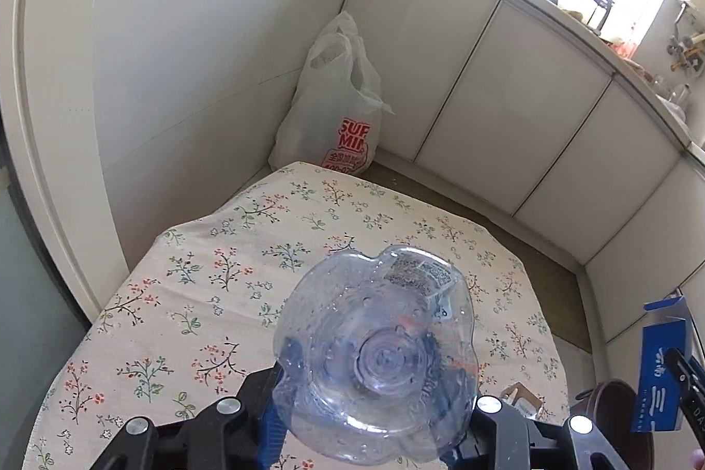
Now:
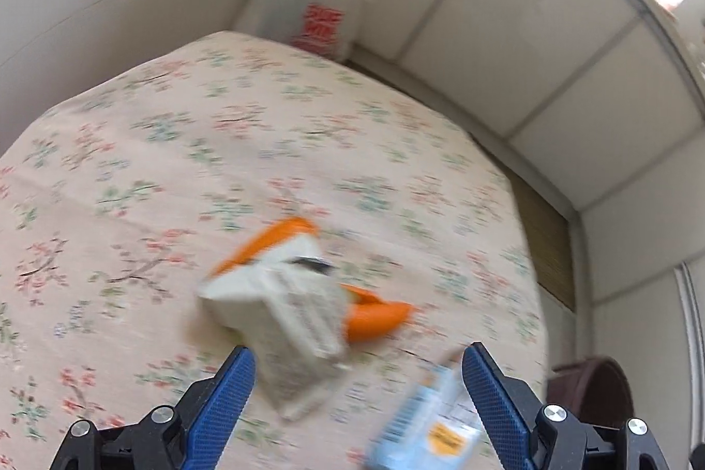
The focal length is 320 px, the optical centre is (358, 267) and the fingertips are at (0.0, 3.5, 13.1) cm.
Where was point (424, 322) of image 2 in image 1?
[484, 375]
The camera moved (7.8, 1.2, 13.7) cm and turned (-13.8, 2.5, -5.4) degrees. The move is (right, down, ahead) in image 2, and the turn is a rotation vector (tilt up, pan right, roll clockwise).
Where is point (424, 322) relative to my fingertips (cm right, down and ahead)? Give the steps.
In image 1: (484, 375)
Lens distortion: too large to triangulate
Depth by eye ≈ 25.8 cm
Right of the camera ≈ 5.4 cm
Down from the camera ≈ 4.6 cm
From the fingertips = (right, down, depth) − fingertips = (5.4, 4.6, 25.8) − (0.0, 3.5, 13.1) = (5.4, 1.1, 12.7) cm
Between the fingers? no
